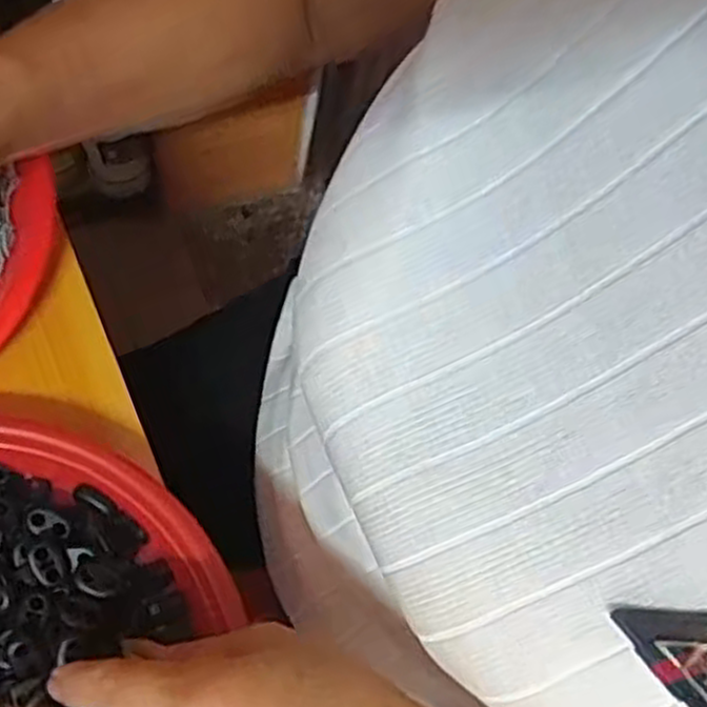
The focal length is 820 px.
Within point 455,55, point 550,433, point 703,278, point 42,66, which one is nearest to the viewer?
point 703,278

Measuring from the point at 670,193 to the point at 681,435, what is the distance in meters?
0.053

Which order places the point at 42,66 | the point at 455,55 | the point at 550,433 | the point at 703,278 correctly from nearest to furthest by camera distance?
the point at 703,278 → the point at 550,433 → the point at 455,55 → the point at 42,66

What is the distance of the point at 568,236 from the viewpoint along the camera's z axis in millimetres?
226

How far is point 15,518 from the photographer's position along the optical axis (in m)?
0.330

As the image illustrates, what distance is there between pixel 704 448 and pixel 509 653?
3.00 inches

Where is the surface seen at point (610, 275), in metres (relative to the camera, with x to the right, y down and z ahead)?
(0.057, -0.016, 0.218)

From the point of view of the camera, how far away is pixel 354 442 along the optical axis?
0.265 m

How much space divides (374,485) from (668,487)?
0.083 m

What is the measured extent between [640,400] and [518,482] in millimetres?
38

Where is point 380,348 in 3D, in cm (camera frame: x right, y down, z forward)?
(0.5, 0.0, 25.8)

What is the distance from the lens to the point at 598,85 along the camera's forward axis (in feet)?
0.715

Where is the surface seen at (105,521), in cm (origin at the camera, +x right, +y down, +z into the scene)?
(-11.0, 7.4, 34.4)

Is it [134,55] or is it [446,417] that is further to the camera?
[134,55]

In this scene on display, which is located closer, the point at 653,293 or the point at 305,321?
the point at 653,293

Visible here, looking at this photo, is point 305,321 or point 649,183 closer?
point 649,183

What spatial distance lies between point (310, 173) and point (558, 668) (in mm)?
952

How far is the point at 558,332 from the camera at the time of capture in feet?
0.749

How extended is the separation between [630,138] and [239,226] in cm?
89.5

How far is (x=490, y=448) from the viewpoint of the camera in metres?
0.238

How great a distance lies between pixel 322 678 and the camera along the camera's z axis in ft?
0.827

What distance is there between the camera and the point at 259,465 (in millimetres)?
426

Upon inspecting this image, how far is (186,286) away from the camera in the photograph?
41.40 inches
